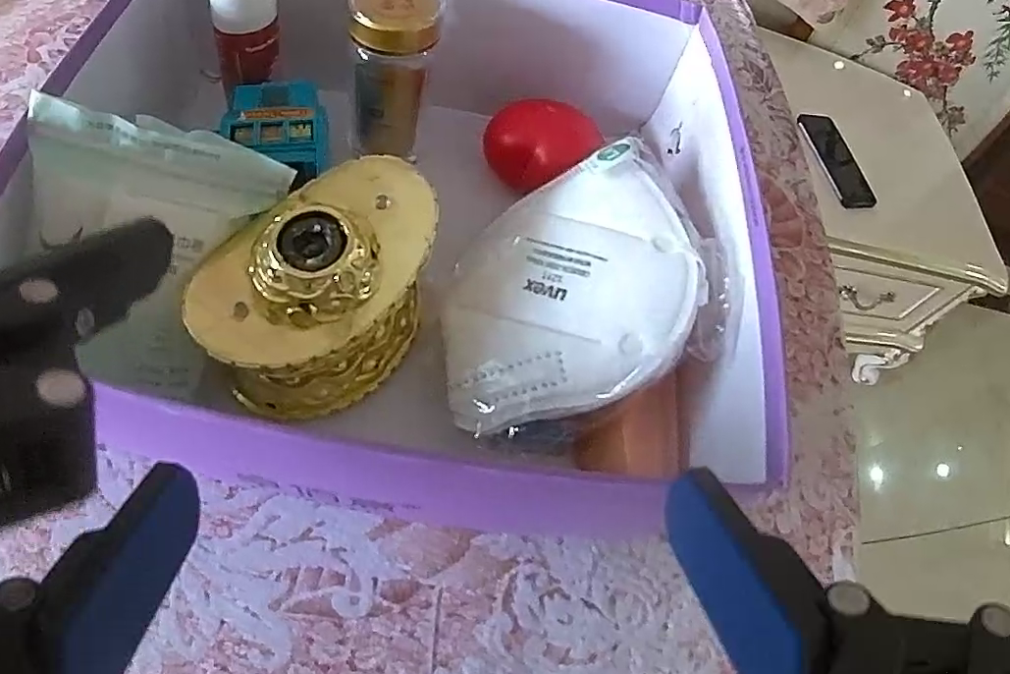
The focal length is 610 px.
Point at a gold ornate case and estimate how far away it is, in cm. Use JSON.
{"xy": [315, 293], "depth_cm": 21.2}
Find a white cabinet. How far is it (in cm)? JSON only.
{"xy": [904, 244], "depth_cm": 69.3}
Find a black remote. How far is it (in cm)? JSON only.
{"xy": [835, 160], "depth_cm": 73.3}
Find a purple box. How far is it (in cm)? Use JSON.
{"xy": [325, 451], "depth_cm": 15.8}
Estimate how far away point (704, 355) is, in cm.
22.1
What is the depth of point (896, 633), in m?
0.055
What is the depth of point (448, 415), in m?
0.275
